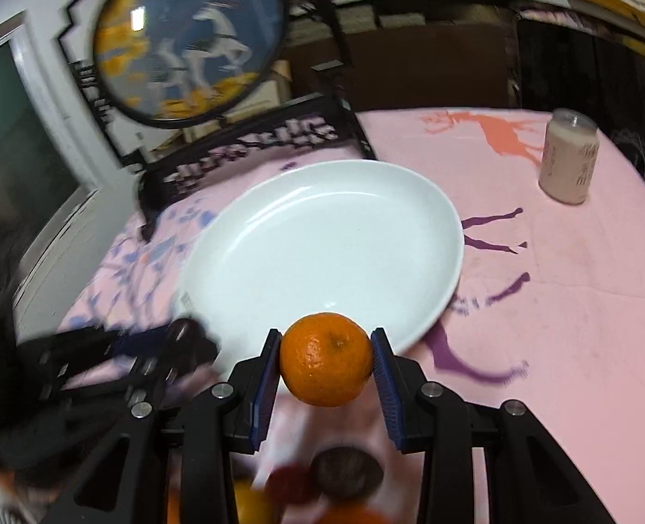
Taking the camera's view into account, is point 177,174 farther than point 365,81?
No

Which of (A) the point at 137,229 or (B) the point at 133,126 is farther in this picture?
(B) the point at 133,126

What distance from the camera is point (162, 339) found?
0.466ft

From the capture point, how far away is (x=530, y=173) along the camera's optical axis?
26.3cm

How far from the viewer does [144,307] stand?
0.294 meters

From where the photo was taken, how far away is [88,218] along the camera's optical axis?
0.934 meters

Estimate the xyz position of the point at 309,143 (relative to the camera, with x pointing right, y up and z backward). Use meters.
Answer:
(-0.021, 0.182, -0.409)

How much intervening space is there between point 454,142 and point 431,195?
0.173m

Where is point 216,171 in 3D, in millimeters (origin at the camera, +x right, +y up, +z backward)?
(-174, 148, -428)

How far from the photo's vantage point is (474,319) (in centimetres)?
18.1

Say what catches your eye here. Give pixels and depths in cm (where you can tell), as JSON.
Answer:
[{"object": "orange mandarin", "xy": [326, 358], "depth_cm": 10.8}, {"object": "pale can", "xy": [568, 163]}]

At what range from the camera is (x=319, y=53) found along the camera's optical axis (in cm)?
86.6

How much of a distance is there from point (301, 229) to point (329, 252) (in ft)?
0.165

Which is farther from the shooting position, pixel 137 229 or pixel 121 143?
pixel 121 143

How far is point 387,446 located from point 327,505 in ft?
0.173

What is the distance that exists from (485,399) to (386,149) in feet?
1.100

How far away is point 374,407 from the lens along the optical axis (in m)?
0.163

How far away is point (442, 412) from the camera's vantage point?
2.59 inches
